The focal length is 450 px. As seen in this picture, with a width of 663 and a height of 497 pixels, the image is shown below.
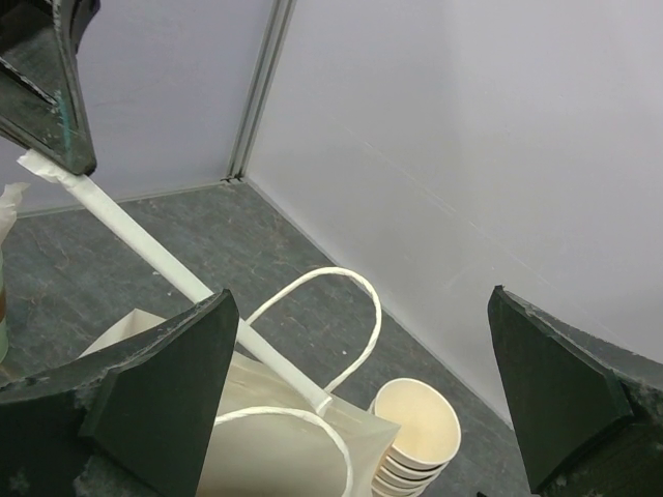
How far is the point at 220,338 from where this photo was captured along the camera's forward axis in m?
0.135

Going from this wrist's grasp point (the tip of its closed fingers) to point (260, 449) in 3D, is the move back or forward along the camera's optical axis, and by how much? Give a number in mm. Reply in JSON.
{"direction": "forward", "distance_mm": 219}

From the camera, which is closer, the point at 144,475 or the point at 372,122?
the point at 144,475

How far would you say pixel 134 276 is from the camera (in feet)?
2.315

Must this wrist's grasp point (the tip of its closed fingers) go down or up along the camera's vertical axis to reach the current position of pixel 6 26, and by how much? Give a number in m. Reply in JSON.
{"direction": "up", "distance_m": 0.126}

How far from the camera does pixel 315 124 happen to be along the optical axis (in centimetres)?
90.4

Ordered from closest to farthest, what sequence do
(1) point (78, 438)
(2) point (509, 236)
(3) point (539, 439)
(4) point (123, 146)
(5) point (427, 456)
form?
(1) point (78, 438) → (3) point (539, 439) → (5) point (427, 456) → (2) point (509, 236) → (4) point (123, 146)

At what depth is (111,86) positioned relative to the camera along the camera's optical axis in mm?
766

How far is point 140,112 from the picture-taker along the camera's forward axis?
83.1 centimetres

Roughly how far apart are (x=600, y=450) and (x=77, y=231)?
0.804m

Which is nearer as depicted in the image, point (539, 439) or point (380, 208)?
point (539, 439)

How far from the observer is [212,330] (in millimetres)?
129

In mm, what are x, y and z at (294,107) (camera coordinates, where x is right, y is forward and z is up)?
(-74, 929, 291)

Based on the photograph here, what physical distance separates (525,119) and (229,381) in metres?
0.556

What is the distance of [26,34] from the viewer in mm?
233

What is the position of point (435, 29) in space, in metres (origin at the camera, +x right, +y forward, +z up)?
(0.167, 0.704, 0.351)

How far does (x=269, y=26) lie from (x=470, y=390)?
0.783m

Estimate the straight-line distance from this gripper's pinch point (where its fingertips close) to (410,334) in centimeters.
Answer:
70.4

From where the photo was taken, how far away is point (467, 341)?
780mm

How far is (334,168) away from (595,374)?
83.9cm

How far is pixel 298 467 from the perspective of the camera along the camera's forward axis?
367mm

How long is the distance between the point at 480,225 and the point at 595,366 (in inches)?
26.56

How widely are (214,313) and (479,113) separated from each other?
657mm

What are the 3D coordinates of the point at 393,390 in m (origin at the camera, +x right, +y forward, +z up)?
(0.060, 0.430, -0.138)

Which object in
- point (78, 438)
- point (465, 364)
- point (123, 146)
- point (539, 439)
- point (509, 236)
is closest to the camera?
point (78, 438)

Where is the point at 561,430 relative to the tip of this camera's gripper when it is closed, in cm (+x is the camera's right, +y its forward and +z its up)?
(3.9, -5.8, -2.2)

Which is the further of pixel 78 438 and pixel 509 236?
pixel 509 236
